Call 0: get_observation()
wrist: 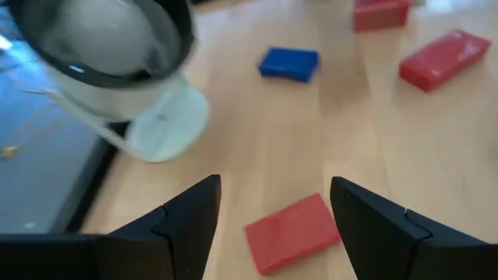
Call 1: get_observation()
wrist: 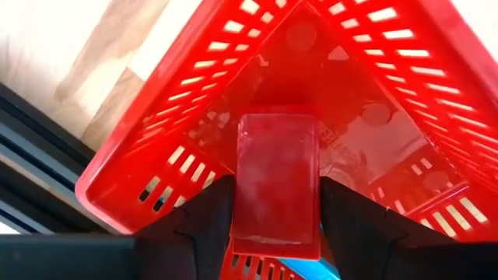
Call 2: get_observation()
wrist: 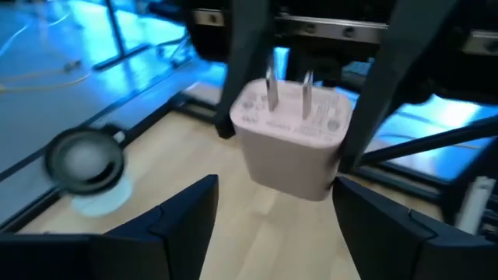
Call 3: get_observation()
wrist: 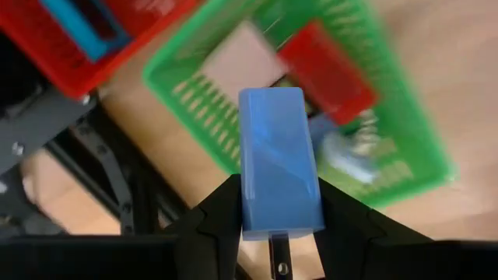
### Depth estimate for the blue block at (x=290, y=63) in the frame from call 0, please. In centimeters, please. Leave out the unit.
27.4

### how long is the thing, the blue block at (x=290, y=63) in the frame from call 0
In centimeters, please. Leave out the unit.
6.5

